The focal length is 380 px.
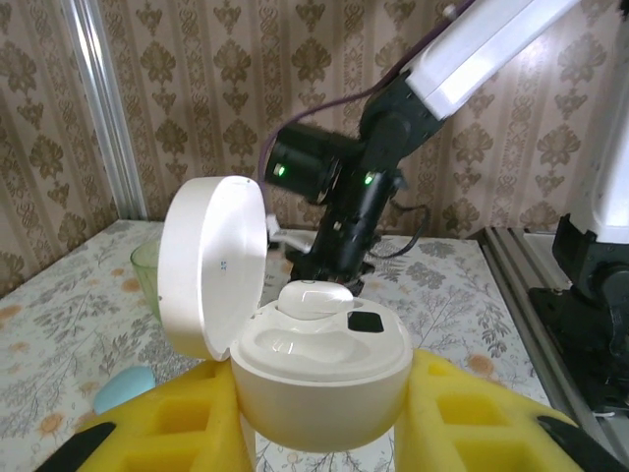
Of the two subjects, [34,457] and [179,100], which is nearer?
[34,457]

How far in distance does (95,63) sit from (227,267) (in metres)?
0.774

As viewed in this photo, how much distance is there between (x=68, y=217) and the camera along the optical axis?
0.678 meters

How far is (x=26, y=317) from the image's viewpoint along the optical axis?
1.663 feet

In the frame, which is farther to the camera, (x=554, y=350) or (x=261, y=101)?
(x=261, y=101)

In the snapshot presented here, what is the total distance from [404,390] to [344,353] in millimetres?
13

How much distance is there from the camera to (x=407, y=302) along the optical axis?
1.717 feet

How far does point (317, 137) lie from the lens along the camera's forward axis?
0.363 meters

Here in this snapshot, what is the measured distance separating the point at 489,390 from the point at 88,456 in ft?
0.216

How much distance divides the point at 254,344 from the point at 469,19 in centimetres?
32.6

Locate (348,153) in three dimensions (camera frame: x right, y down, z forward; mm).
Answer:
(28, -77, 355)

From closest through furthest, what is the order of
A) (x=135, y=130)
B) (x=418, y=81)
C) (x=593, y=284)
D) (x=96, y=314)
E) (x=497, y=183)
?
1. (x=418, y=81)
2. (x=593, y=284)
3. (x=96, y=314)
4. (x=497, y=183)
5. (x=135, y=130)

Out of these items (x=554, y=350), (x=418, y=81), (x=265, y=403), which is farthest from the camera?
(x=554, y=350)

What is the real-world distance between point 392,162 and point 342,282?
126 mm

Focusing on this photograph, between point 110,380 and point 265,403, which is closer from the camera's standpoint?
point 265,403

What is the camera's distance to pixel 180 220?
69mm

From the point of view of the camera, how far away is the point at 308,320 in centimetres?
8.9

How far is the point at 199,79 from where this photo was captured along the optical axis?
688 mm

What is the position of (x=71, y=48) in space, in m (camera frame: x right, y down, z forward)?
(-0.429, -0.327, 0.659)

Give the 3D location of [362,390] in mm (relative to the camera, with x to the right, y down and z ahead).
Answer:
(8, 27, 66)

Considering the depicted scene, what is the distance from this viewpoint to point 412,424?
0.214 ft

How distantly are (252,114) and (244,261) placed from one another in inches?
25.54

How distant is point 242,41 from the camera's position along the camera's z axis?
64.9 centimetres
